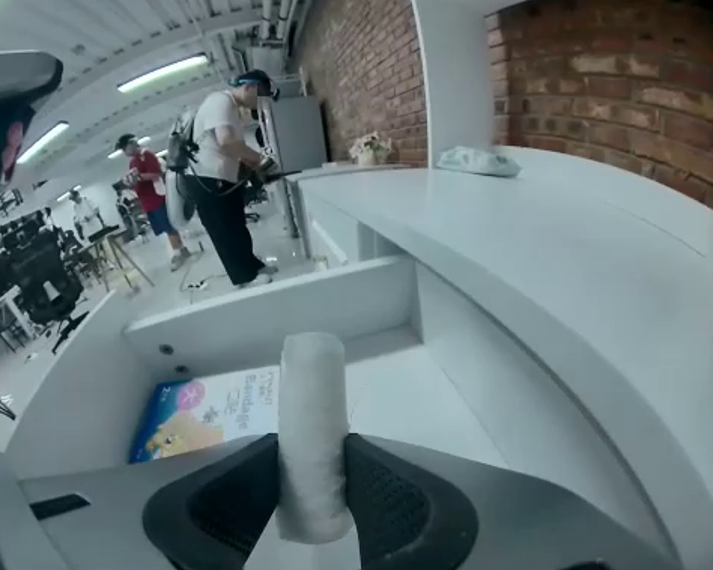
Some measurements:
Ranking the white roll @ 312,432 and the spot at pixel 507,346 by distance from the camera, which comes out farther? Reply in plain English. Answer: The spot at pixel 507,346 is further.
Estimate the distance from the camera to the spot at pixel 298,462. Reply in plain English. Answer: Depth: 8.0 centimetres.
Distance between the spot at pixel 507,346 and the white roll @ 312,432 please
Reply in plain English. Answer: Close to 12.1 centimetres.
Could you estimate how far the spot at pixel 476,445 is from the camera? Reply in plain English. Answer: 13.7 centimetres, roughly.
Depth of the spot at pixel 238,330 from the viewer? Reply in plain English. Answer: 18.1 centimetres from the camera.
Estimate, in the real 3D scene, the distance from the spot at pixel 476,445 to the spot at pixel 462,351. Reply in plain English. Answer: Around 7.3 centimetres.
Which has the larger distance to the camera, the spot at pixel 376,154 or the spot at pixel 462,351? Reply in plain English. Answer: The spot at pixel 376,154 is further away.
